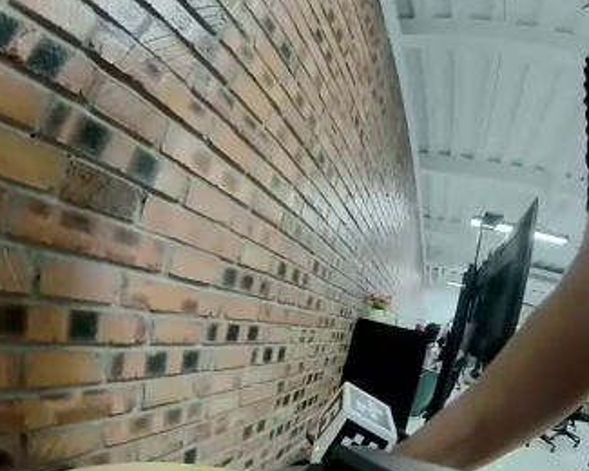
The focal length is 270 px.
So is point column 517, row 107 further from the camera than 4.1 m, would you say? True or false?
false
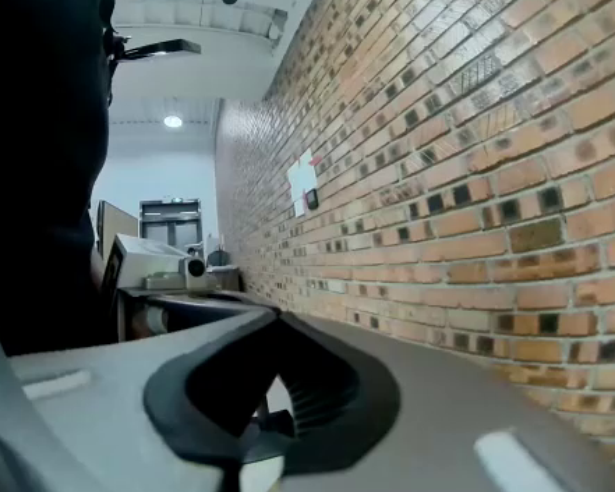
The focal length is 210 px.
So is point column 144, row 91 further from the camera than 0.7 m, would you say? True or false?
true
